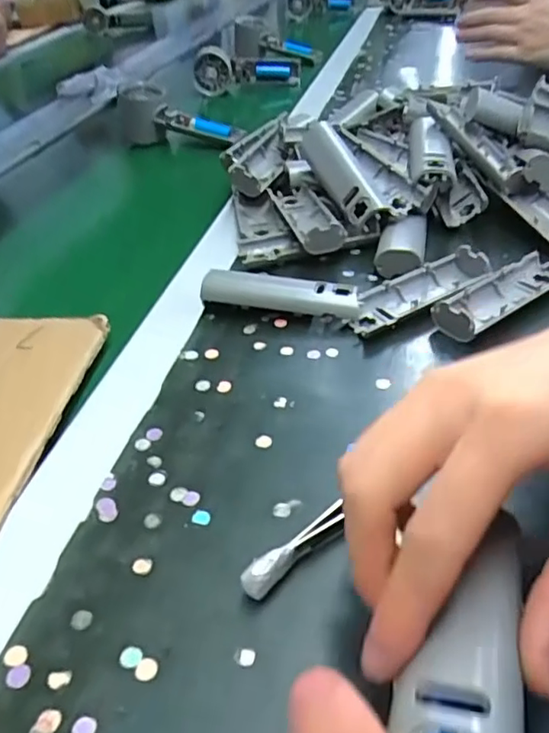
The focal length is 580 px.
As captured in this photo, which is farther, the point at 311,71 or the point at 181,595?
the point at 311,71

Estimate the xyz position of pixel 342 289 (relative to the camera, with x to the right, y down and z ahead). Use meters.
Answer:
(0.045, -0.050, 0.382)

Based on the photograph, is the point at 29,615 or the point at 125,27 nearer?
the point at 29,615

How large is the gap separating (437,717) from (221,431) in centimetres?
18.5

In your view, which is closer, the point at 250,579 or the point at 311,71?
the point at 250,579

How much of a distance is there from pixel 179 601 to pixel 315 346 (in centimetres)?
17.6

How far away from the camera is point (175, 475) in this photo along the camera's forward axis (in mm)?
289

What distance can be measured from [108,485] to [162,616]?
7.7cm

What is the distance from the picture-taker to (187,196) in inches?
31.78

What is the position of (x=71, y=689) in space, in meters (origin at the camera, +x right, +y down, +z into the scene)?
(-0.075, 0.119, 0.215)

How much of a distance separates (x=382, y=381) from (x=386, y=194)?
189 mm

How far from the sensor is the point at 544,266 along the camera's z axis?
1.311 feet

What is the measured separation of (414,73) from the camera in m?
0.98

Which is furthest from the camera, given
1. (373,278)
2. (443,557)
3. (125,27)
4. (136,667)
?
(125,27)

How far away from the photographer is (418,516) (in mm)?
166

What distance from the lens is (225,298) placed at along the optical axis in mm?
382

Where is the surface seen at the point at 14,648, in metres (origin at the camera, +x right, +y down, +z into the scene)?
(-0.101, 0.109, 0.226)

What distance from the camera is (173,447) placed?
30.3 cm

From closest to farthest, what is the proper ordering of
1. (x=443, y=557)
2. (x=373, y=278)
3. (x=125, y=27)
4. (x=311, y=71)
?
1. (x=443, y=557)
2. (x=373, y=278)
3. (x=311, y=71)
4. (x=125, y=27)

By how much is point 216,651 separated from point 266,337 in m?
0.20

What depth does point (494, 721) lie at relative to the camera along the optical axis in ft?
0.48

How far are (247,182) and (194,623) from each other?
0.37 meters

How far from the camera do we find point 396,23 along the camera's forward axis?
3.690ft
